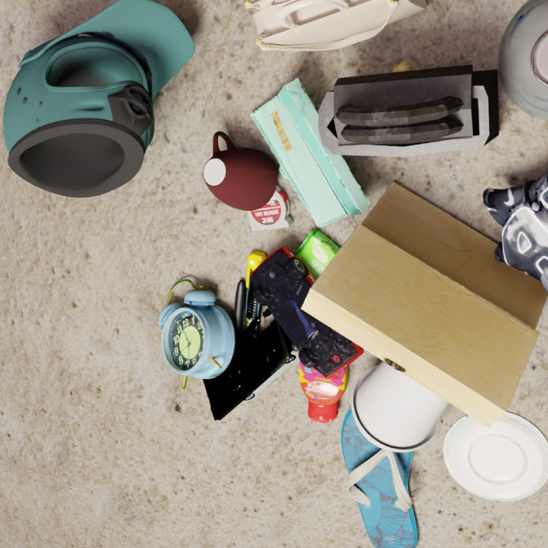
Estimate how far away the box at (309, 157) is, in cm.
92.6
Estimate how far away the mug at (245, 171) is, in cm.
94.9
